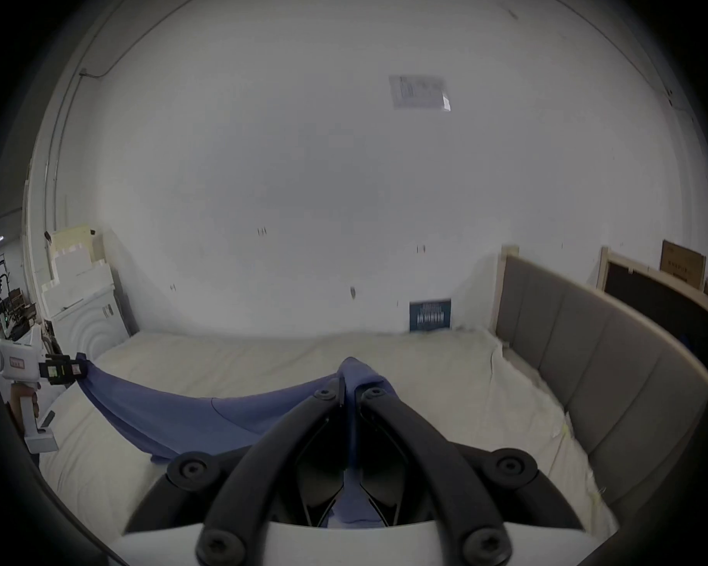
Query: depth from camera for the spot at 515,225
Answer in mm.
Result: 729 mm.
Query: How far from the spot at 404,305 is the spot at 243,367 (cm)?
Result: 66.5 cm.
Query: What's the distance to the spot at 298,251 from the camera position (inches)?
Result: 32.7 in.
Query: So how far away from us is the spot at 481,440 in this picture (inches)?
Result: 13.2 in.
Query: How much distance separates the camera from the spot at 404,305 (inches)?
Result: 34.2 in.
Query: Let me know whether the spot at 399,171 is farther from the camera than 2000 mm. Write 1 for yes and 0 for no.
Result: 0
